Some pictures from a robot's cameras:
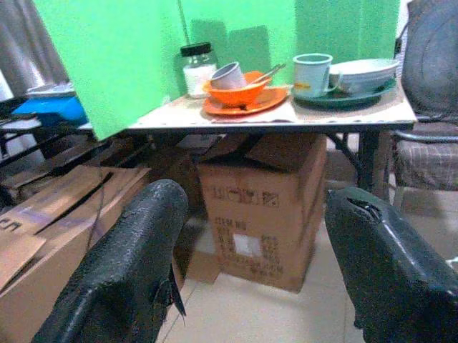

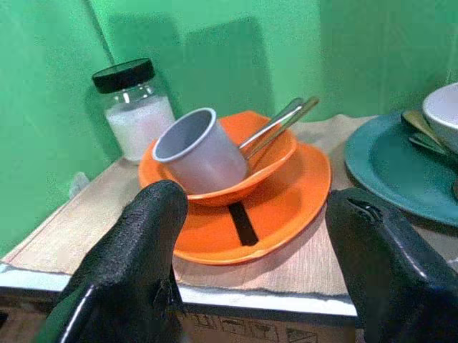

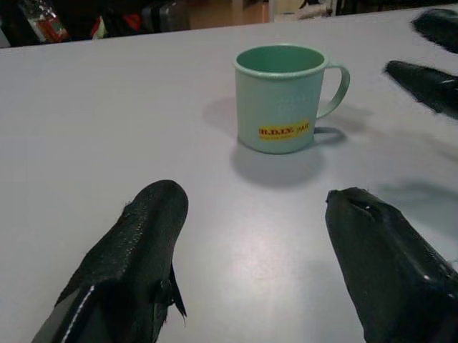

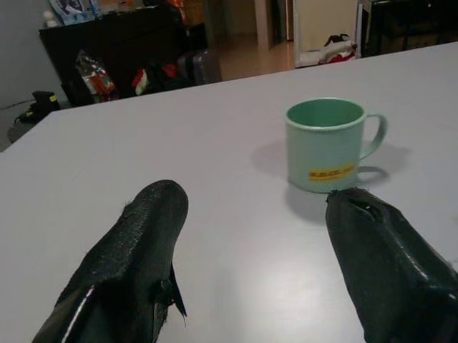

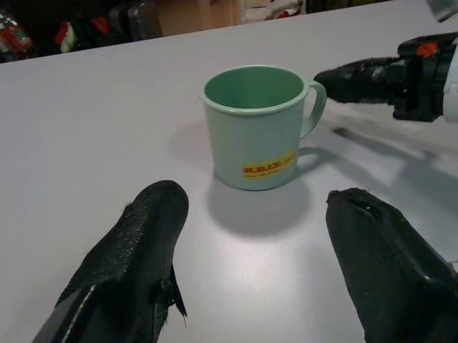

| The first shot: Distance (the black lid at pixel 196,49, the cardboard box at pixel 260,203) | 48.3 cm |
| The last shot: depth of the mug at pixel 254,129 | 22.8 cm |
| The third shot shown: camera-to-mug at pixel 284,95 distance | 24.3 cm |
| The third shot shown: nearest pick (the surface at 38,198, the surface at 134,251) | the surface at 134,251 |
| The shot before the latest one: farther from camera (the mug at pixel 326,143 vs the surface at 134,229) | the mug at pixel 326,143 |
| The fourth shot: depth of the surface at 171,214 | 8.9 cm |
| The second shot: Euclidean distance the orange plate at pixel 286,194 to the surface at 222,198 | 7.4 cm |
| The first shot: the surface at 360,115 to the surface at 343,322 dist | 63.0 cm |
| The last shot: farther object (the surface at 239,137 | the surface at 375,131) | the surface at 375,131 |
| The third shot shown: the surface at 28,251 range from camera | 21.9 cm |
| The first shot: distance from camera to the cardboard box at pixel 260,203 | 86.8 cm |
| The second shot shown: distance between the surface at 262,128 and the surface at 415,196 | 17.4 cm |
